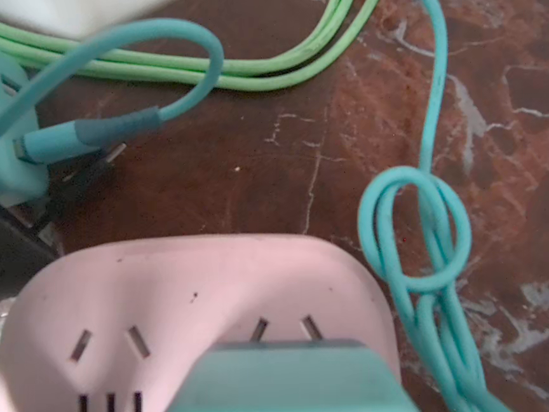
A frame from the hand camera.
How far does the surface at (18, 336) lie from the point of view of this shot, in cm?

10.6

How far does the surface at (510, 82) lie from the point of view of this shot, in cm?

14.1

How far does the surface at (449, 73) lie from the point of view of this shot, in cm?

14.1

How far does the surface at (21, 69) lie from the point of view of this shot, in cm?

13.4

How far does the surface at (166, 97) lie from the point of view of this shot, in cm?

13.9

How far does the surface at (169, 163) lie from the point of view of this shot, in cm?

13.8

